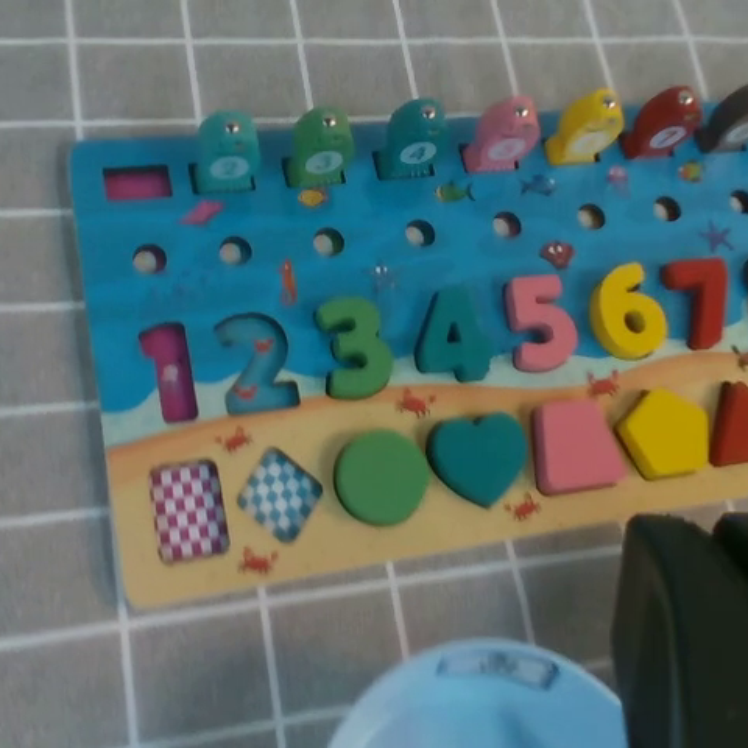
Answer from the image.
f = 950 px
Is the green fish at pixel column 315, row 145 small enough across to fit a 10 mm opening? No.
